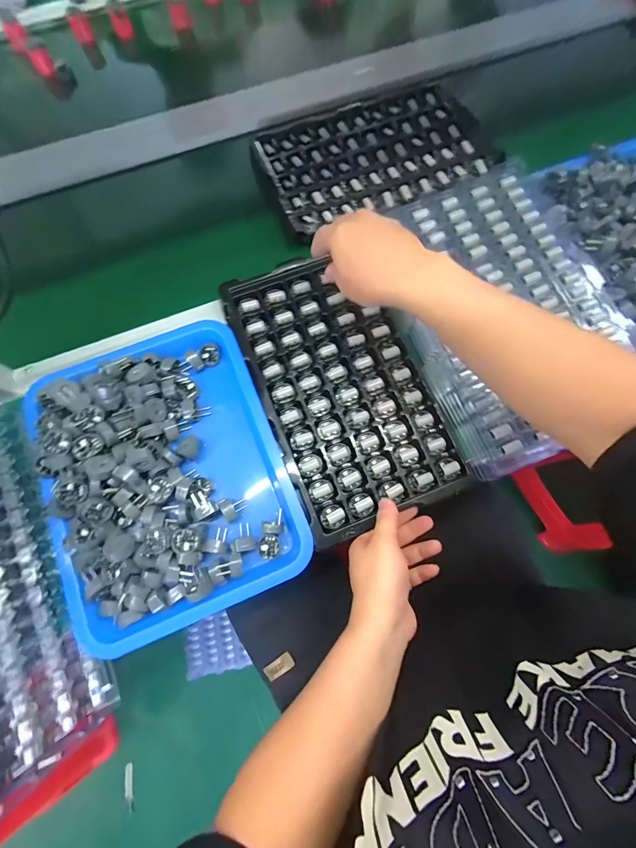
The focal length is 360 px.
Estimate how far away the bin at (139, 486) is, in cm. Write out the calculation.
Edges: (105, 355), (206, 617)
True span ≈ 33.0 cm
Span in the image = sqrt((206 - 105)^2 + (617 - 355)^2) = 281 px
Depth = focal length * true span / span in the image = 360 * 33.0 / 281 = 42.3 cm
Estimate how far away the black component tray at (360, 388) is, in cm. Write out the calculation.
Edges: (264, 274), (366, 531)
True span ≈ 35.0 cm
Span in the image = sqrt((366 - 264)^2 + (531 - 274)^2) = 277 px
Depth = focal length * true span / span in the image = 360 * 35.0 / 277 = 45.5 cm
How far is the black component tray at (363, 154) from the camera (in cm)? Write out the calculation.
Edges: (266, 196), (472, 113)
True span ≈ 34.4 cm
Span in the image = sqrt((472 - 266)^2 + (196 - 113)^2) = 222 px
Depth = focal length * true span / span in the image = 360 * 34.4 / 222 = 55.8 cm
